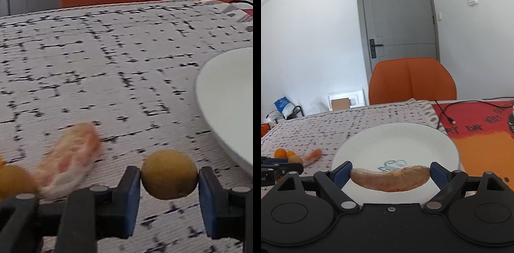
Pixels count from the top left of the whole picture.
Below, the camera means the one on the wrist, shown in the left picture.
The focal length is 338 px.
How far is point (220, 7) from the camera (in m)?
0.55
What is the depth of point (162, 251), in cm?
18.5
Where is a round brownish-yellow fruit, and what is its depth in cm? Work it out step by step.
Position in the image: (169, 174)
Edges: (167, 149), (170, 199)
Size in pixels = √((170 - 167)² + (199 - 149)²) = 50 px
Actual size ≈ 2.3 cm
Depth = focal length × actual size / size in pixels = 338 × 2.3 / 50 = 15.5 cm
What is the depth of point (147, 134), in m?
0.27
